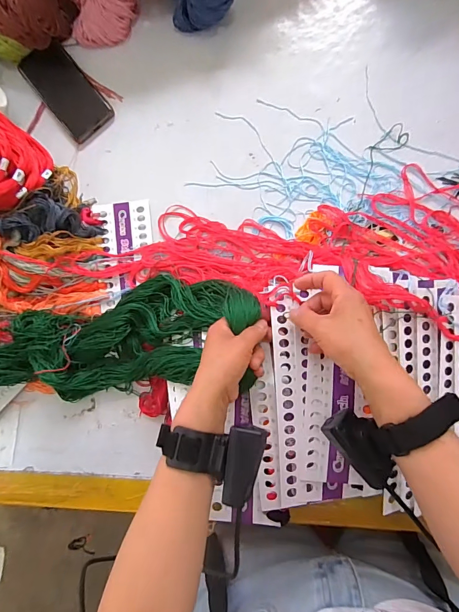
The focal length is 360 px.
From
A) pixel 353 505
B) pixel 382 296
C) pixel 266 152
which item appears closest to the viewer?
pixel 382 296

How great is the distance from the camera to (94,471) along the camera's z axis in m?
0.53

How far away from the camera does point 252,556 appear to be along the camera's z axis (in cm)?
49.8

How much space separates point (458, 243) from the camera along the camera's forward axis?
47.5cm

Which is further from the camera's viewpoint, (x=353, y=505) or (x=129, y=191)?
(x=129, y=191)

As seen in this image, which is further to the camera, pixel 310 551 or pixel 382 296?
pixel 310 551

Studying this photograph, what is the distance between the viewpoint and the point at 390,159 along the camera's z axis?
500 mm

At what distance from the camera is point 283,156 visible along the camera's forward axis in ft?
1.68

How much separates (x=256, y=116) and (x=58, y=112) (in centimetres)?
31.1

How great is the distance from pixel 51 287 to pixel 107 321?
4.57 inches

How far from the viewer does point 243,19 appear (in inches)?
21.08

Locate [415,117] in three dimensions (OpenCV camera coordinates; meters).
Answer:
(0.261, -0.264, 0.501)

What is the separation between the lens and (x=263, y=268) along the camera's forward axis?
499mm

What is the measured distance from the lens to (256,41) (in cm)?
53.3

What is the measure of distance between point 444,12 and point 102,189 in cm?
55.4

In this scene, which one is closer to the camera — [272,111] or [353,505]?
[353,505]

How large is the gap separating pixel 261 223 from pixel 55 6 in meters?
0.44

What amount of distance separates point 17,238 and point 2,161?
10.1 centimetres

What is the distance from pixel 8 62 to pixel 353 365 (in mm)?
677

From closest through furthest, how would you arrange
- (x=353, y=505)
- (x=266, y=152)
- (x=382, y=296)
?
(x=382, y=296) → (x=353, y=505) → (x=266, y=152)

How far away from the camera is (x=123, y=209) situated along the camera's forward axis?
532mm

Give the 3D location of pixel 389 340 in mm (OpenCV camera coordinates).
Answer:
(171, 37, 381)

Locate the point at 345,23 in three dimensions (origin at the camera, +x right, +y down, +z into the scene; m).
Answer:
(0.167, -0.409, 0.515)
